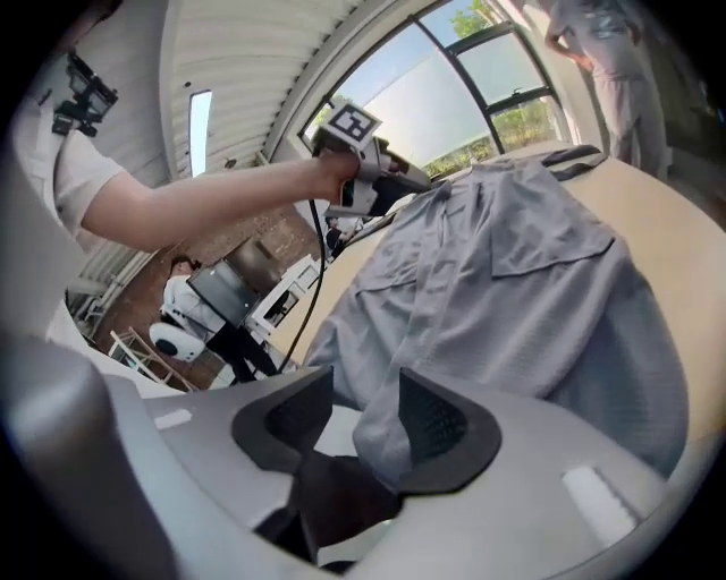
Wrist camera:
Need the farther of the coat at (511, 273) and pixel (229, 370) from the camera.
Pixel (229, 370).
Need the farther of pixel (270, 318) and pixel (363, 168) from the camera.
Pixel (270, 318).
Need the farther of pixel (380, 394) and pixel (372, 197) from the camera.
Pixel (372, 197).
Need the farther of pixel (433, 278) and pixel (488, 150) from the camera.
Pixel (488, 150).
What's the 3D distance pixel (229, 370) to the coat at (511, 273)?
3.50 meters.
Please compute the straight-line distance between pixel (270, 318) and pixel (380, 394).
3.02 meters.
